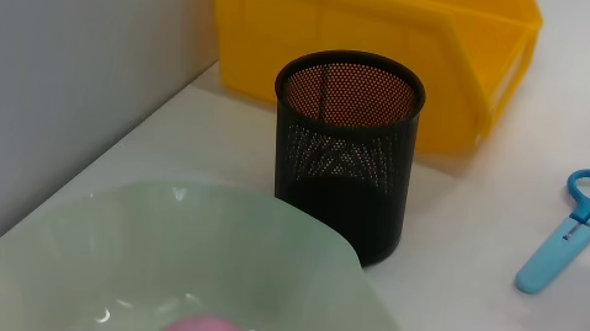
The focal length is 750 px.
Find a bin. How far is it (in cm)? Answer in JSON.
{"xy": [378, 3], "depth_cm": 48.2}
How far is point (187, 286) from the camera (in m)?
0.425
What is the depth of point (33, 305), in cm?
39.1
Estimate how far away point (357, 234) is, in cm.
43.0
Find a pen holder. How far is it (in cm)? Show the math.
Position in the image: (350, 150)
Edge pixels: (276, 143), (411, 167)
Size in pixels = √((411 − 276)² + (167 − 143)²) = 137 px
Actual size ≈ 7.6 cm
Distance from the camera = focal length × actual size / size in pixels = 750 × 7.6 / 137 = 41.6 cm
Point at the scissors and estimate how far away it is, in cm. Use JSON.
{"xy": [563, 234], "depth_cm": 45.7}
